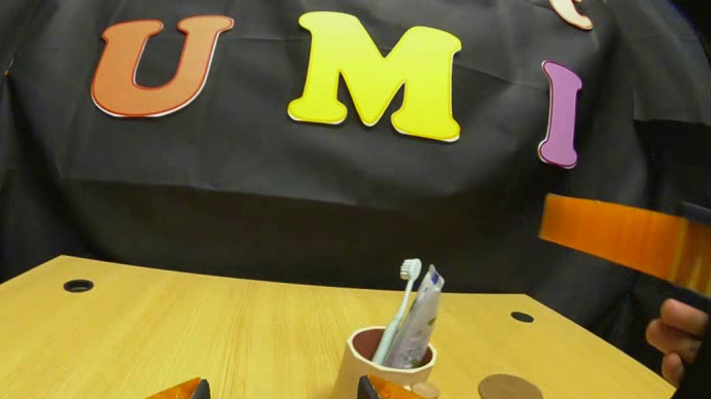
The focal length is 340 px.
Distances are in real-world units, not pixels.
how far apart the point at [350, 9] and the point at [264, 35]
19.1 centimetres
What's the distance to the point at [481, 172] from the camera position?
63.4 centimetres
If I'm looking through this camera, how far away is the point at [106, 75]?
47.9 centimetres
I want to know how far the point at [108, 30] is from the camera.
47.7 centimetres
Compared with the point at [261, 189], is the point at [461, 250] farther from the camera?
Yes
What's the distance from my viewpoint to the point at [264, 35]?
57.1 centimetres
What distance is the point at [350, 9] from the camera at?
59.5 centimetres
